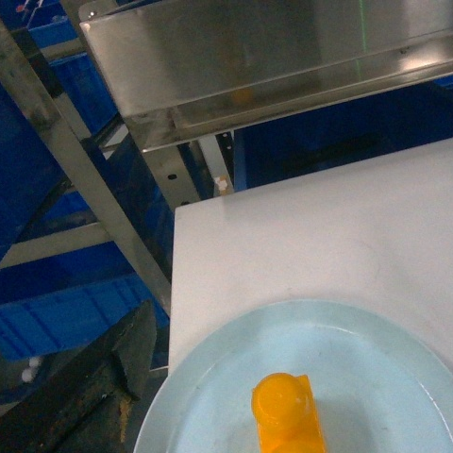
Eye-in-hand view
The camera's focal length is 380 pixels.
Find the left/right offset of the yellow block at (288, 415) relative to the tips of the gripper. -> Left: 0.1 inches
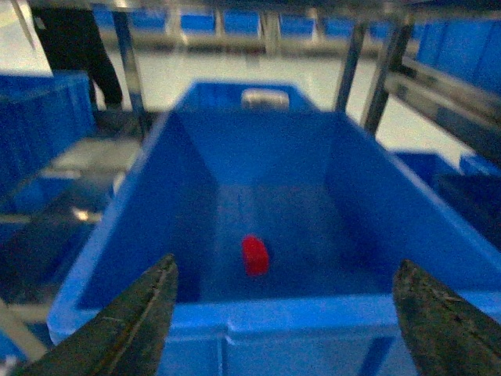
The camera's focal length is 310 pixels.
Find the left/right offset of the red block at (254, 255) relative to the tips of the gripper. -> Left: 0.5 inches
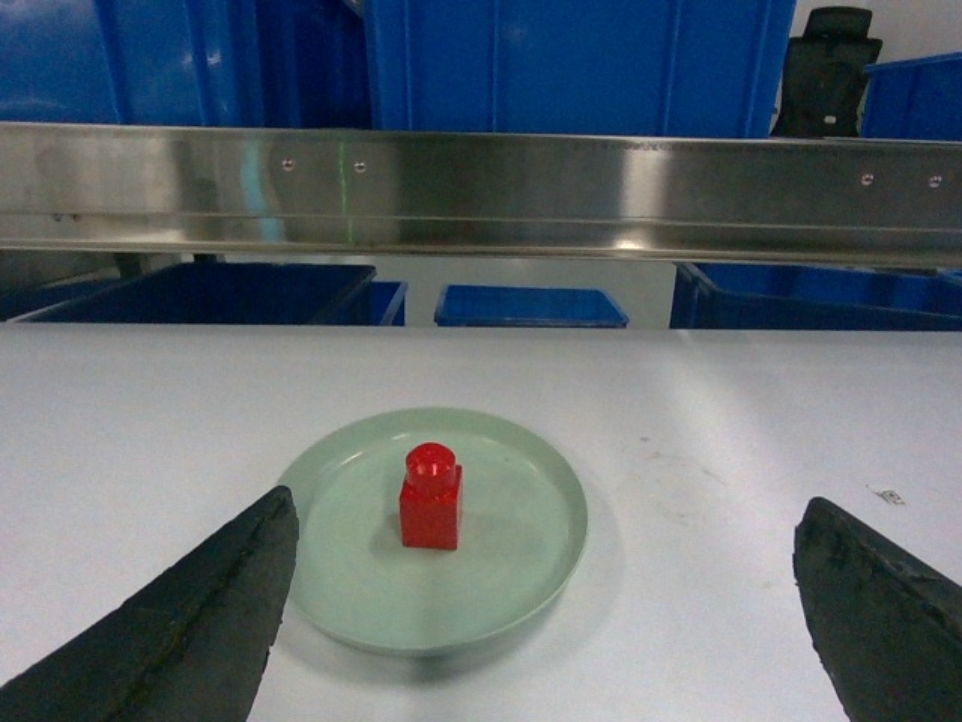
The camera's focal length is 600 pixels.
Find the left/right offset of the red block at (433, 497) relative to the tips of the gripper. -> Left: 1.6 inches
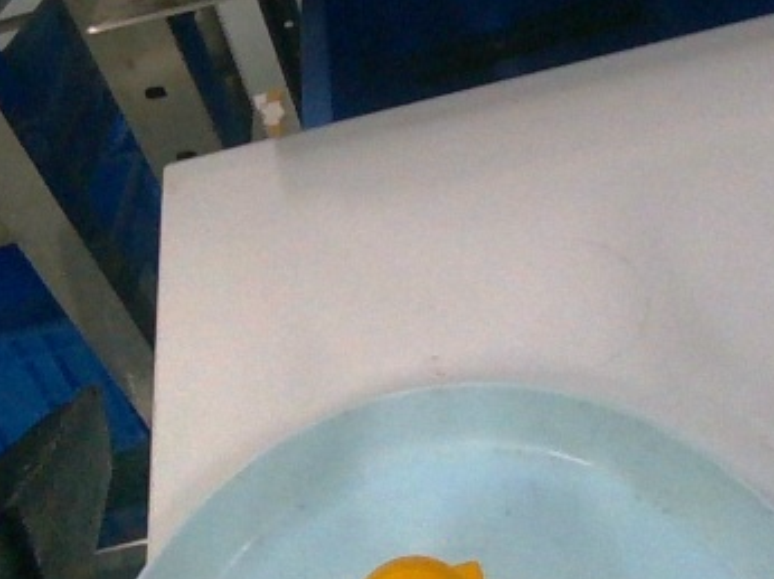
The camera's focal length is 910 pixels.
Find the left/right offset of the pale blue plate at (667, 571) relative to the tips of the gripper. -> Right: 2.4 inches
